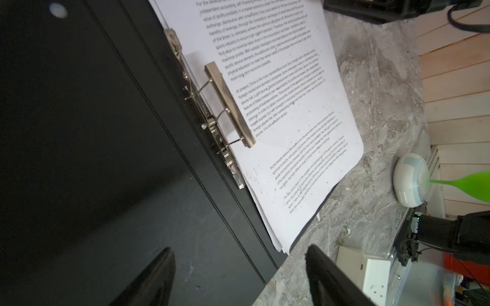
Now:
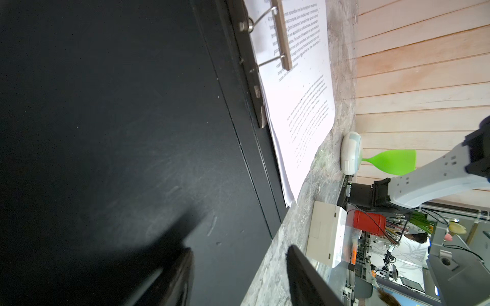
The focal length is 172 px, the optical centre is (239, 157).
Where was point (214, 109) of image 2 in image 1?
[187, 188]
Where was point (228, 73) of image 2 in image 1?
[200, 157]
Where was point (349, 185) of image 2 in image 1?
[416, 218]
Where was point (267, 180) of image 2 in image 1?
[252, 231]
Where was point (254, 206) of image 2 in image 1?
[238, 255]
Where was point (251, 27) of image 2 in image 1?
[213, 122]
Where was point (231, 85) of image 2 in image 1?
[203, 165]
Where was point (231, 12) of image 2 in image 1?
[198, 116]
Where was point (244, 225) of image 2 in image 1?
[226, 272]
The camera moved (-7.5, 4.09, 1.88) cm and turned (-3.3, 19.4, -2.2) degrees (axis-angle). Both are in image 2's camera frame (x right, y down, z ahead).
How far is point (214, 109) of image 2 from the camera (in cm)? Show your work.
In image 1: (187, 188)
Lens distortion: small
Corrected for the turn = (187, 188) rotated by (3.3, -19.4, 2.2) degrees = (113, 179)
Disparity in x = 113 − 214 = -101 px
Pixels from centre = 113 − 239 = -126 px
Depth = (focal length × move right − pixels from centre × move ahead) ÷ disparity = (172 × (-7.5) − (-126) × 1.88) ÷ (-101) = (-1290 − (-236.88)) ÷ (-101) = -1053.12 ÷ (-101) = 10.4 cm
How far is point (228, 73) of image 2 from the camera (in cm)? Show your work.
In image 1: (200, 157)
Lens distortion: small
Corrected for the turn = (200, 157) rotated by (3.3, -19.4, 2.2) degrees = (131, 143)
Disparity in x = 131 − 228 = -97 px
Pixels from centre = 131 − 239 = -108 px
Depth = (focal length × move right − pixels from centre × move ahead) ÷ disparity = (172 × (-7.5) − (-108) × 1.88) ÷ (-97) = (-1290 − (-203.04)) ÷ (-97) = -1086.96 ÷ (-97) = 11.2 cm
